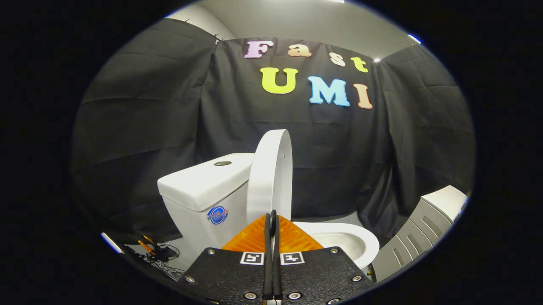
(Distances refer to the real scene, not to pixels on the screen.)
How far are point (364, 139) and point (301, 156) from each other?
610 mm

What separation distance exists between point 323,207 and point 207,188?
1124mm

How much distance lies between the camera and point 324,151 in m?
1.031

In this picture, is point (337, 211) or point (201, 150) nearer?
point (201, 150)

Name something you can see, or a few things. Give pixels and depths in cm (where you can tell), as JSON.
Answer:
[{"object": "tank", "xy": [203, 186], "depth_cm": 17.0}, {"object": "round flush button", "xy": [222, 163]}]

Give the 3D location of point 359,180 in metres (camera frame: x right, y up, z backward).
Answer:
(0.749, -0.228, -1.076)

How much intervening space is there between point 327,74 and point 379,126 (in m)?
0.738

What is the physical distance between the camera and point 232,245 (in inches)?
3.17

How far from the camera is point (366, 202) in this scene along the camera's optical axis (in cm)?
107.0

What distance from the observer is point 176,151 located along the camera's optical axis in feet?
2.430

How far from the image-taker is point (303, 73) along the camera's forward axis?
1021 mm

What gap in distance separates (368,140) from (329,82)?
691 millimetres

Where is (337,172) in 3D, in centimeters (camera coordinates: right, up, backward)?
(50.2, -13.6, -104.8)

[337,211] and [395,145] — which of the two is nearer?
[395,145]

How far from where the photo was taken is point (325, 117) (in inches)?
40.24

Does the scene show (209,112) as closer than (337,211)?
Yes

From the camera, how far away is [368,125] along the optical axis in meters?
1.027

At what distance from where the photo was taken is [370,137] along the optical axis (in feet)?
3.405
